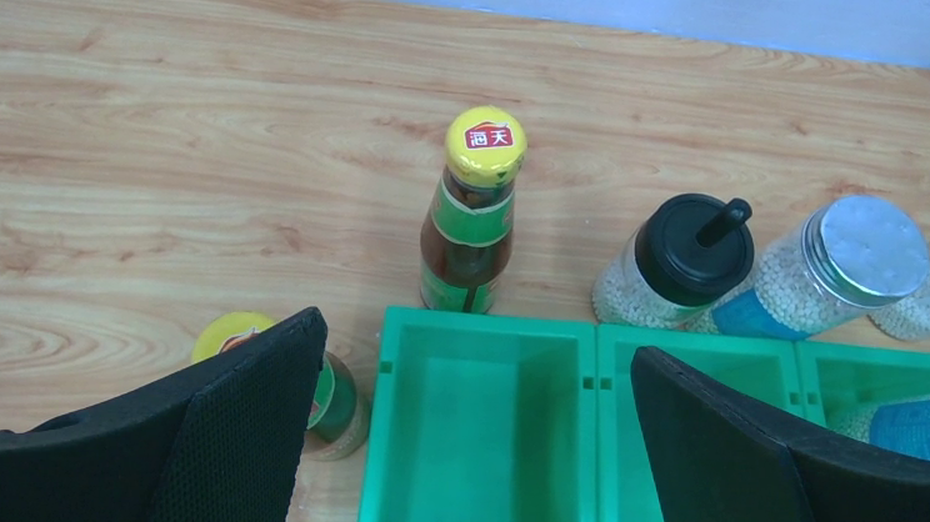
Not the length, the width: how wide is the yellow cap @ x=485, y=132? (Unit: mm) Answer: 31 millimeters
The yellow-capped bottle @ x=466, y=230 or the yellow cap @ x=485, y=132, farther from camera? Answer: the yellow-capped bottle
